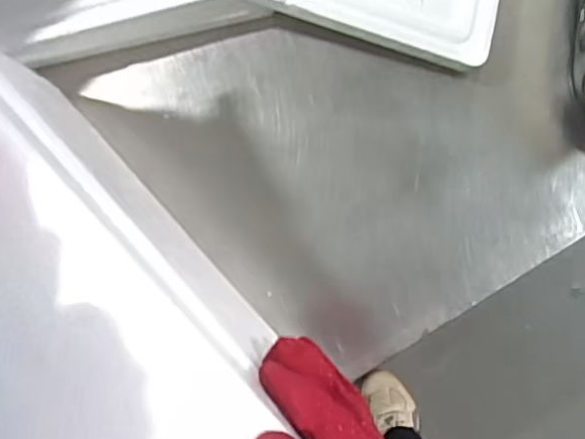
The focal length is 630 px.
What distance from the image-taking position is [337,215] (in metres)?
0.444

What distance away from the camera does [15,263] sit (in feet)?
0.993

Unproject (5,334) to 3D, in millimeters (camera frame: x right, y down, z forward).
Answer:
(-115, 49, 302)

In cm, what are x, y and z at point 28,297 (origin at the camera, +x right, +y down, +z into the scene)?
(-10.6, 3.4, 30.2)

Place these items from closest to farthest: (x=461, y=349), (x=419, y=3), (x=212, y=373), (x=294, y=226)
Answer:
(x=212, y=373)
(x=419, y=3)
(x=294, y=226)
(x=461, y=349)

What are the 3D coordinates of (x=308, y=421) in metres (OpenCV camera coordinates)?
(0.009, 0.095, 0.301)

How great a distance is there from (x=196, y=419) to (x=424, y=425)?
927 millimetres

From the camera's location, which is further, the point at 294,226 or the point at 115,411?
the point at 294,226

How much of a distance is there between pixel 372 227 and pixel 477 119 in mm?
107

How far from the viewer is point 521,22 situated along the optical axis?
0.433 meters

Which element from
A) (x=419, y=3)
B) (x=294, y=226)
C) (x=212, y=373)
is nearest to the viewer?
(x=212, y=373)

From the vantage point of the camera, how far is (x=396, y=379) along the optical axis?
44.56 inches

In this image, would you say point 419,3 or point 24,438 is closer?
point 24,438

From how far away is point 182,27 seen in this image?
43.4 centimetres

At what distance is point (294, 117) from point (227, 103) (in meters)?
0.044

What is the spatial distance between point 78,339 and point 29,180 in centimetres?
7.1

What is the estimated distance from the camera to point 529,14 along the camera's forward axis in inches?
17.01

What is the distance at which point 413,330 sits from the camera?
0.431m

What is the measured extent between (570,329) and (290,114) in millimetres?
1023

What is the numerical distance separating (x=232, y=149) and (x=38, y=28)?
126mm

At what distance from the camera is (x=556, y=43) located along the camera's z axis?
42.9 cm

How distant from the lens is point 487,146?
1.417ft

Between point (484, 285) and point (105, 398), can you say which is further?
point (484, 285)
